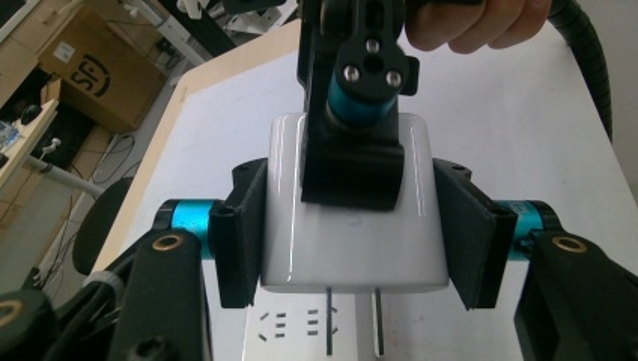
Prompt: checking depth order, the white charger at x=354, y=247 or the white power strip at x=301, y=331 nearer the camera?
Response: the white charger

Prompt: Is the camera closer to the surface at x=545, y=130 than to the surface at x=110, y=175?
Response: yes

Prompt: what depth is the surface at x=584, y=38 at
Response: approximately 8.8 in

